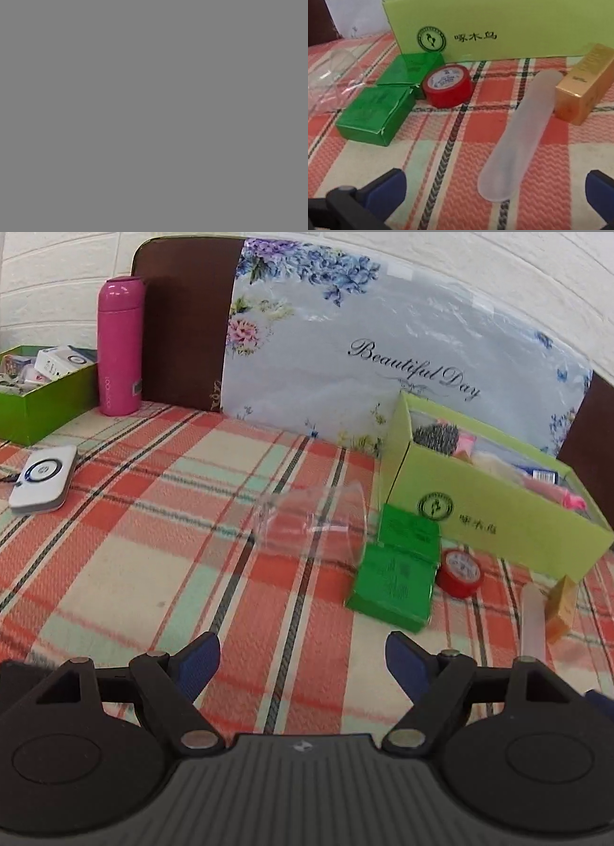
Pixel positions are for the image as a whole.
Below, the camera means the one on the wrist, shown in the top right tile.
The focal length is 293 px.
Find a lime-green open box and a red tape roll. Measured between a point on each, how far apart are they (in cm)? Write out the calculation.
Lime-green open box: pixel (532, 23), depth ~ 28.0 cm
Red tape roll: pixel (448, 86), depth ~ 26.3 cm
Gap in the image plane ~ 10.2 cm
Depth gap = 28.0 - 26.3 = 1.7 cm
Distance = sqrt(gap in the image plane**2 + depth gap**2) = sqrt(10.2**2 + 1.7**2) = 10.3 cm
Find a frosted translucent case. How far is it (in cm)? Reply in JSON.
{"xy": [517, 137], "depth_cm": 21.1}
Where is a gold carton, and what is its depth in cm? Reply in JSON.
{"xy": [589, 82], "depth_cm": 21.8}
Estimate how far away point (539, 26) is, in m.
0.282
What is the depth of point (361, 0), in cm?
46.5
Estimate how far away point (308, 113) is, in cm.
30.8
